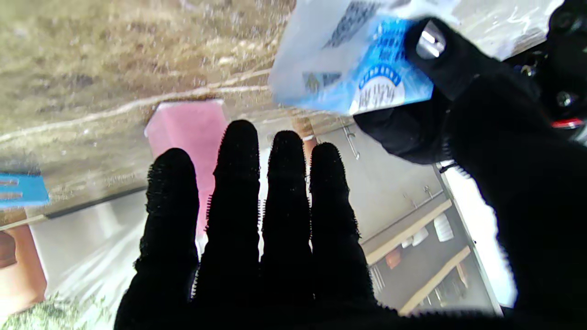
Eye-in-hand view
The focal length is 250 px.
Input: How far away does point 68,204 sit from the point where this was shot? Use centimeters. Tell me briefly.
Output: Point 68,204 appears at a camera distance of 44.0 centimeters.
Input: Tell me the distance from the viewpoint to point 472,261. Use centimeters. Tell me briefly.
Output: Point 472,261 is at a depth of 96.6 centimeters.
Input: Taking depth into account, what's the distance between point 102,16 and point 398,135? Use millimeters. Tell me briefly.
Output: Point 102,16 and point 398,135 are 161 millimeters apart.
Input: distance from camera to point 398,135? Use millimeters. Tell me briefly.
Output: The camera sees point 398,135 at a depth of 159 millimeters.
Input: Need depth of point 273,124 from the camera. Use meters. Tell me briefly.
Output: The estimated depth of point 273,124 from the camera is 0.392 meters.
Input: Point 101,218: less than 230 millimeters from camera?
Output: no
